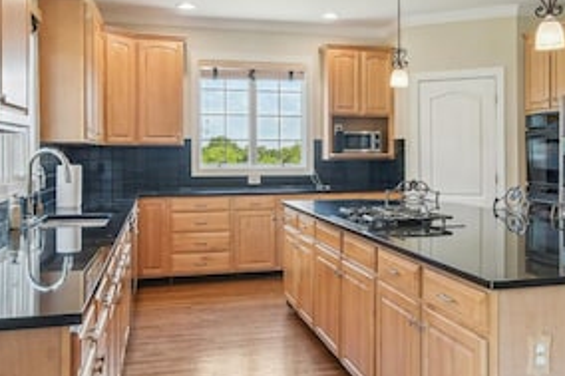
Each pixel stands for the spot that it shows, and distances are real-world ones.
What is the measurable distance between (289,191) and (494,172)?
2066 mm

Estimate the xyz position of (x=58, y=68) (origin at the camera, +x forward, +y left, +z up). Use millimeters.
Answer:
(4710, 1559, 863)

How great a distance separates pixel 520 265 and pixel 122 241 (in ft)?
7.24

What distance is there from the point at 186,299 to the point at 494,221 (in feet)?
10.5

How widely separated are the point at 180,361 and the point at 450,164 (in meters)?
3.37

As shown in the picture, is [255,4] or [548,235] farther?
[255,4]

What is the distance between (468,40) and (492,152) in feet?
3.70

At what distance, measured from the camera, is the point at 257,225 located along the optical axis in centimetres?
652

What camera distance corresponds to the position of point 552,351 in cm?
208

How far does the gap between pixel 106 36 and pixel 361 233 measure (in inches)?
157

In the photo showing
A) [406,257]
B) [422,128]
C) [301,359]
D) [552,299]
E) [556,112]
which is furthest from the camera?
[422,128]

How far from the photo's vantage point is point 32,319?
70.0 inches

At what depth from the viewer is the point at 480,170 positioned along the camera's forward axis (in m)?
6.08

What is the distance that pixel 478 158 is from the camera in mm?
6073

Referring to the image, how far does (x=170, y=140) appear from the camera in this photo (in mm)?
6579

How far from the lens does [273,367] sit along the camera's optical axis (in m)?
3.97

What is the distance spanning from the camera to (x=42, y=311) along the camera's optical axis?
72.3 inches

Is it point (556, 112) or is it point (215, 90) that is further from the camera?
point (215, 90)

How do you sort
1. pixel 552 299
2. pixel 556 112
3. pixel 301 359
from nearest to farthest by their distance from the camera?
pixel 552 299 → pixel 301 359 → pixel 556 112

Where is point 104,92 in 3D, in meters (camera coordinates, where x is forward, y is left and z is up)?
(6.22, 1.64, 0.92)

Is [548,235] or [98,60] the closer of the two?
[548,235]

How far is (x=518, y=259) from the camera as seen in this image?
7.57 feet

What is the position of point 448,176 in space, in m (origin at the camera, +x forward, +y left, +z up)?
(6.33, -1.68, 0.12)
